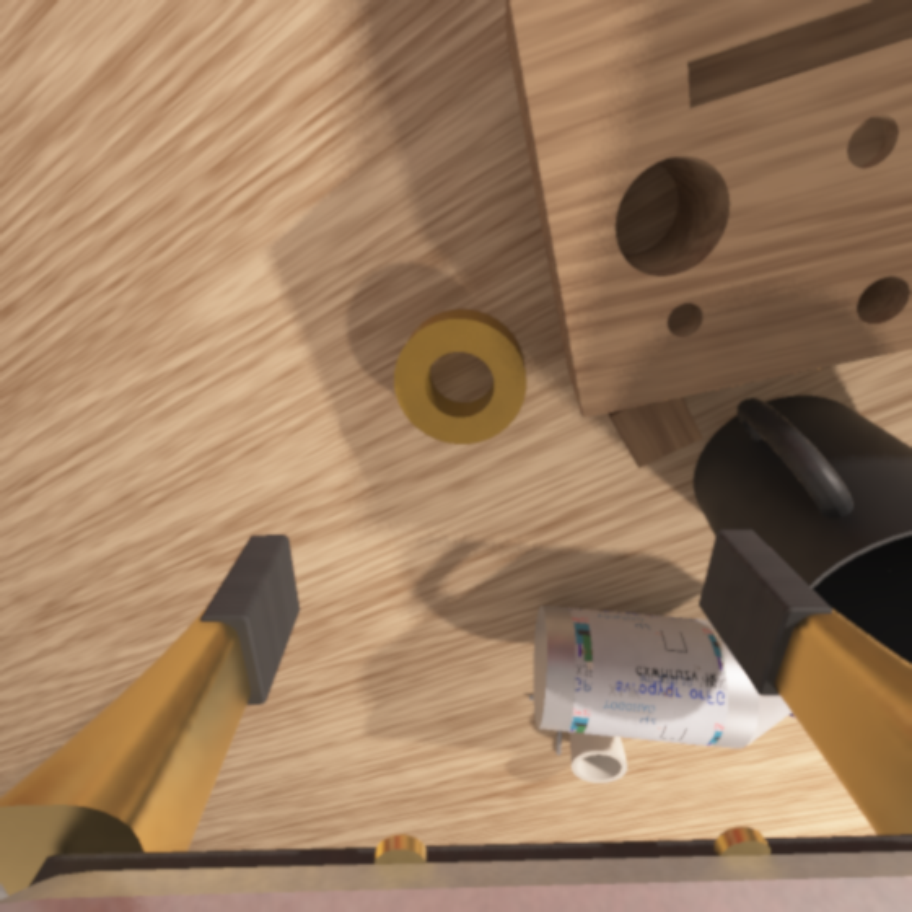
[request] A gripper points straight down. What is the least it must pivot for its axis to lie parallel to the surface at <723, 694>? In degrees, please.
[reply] 50°.
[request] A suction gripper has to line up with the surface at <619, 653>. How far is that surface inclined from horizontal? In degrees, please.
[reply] 66°.
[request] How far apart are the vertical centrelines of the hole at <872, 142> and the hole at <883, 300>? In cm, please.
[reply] 4.8 centimetres.
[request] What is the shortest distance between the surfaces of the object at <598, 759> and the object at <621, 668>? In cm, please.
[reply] 5.5 centimetres.
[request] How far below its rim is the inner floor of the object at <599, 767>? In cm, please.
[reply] 2.1 centimetres.
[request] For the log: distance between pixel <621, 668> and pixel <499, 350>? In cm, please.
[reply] 17.4 centimetres.
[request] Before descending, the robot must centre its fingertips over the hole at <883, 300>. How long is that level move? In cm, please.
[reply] 12.8 centimetres.
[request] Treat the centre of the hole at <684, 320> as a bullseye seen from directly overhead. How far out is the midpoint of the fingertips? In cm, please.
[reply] 6.8 centimetres.
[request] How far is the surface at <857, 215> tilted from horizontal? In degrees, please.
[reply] 0°.
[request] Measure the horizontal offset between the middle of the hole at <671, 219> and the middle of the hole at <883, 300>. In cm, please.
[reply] 7.6 centimetres.
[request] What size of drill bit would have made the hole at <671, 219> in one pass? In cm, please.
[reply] 3.5 centimetres.
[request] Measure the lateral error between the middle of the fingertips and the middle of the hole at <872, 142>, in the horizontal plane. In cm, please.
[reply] 13.1 centimetres.
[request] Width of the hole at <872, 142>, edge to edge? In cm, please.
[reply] 1.3 centimetres.
